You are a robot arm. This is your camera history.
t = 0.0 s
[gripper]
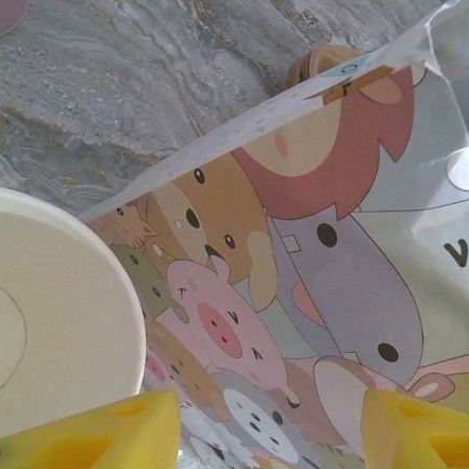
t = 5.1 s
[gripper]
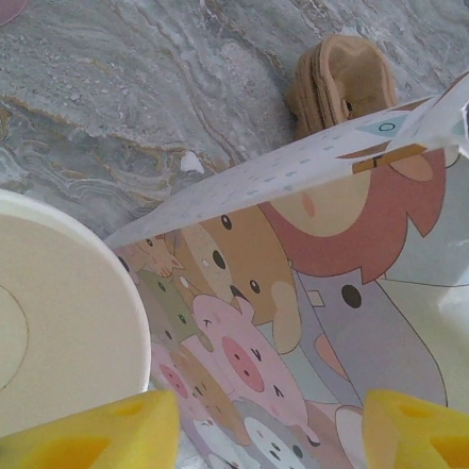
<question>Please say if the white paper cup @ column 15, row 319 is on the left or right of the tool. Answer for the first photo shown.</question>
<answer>left</answer>
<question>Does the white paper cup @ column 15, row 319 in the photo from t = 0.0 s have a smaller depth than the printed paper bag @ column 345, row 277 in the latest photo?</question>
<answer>no</answer>
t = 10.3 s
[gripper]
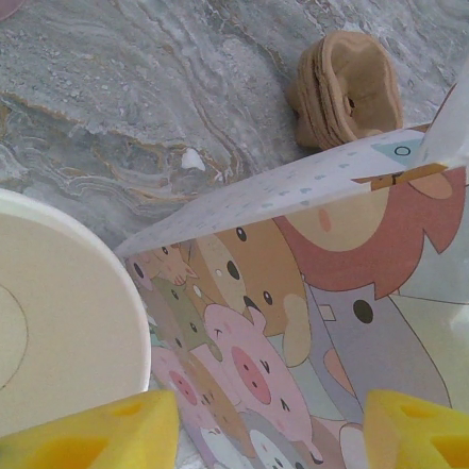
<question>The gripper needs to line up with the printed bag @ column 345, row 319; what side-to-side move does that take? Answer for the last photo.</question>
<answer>0.9 in to the right</answer>
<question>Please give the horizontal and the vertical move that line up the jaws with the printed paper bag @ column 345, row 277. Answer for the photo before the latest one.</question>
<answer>0.8 in to the right, 0.6 in up</answer>
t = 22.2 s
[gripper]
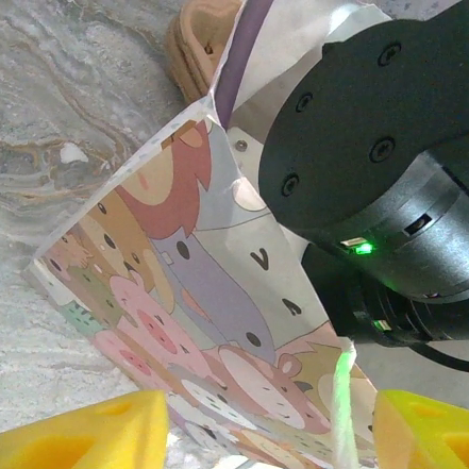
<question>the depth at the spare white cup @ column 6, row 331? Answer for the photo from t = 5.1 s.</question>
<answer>7.4 in</answer>
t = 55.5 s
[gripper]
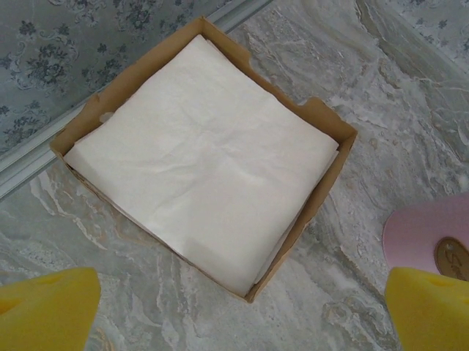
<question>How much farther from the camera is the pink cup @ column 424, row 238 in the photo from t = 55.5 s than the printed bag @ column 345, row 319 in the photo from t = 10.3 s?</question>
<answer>5.9 in</answer>
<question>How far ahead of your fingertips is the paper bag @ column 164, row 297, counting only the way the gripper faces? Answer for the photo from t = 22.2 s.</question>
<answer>3.4 in</answer>
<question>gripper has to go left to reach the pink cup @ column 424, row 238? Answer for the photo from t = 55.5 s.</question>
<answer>no</answer>
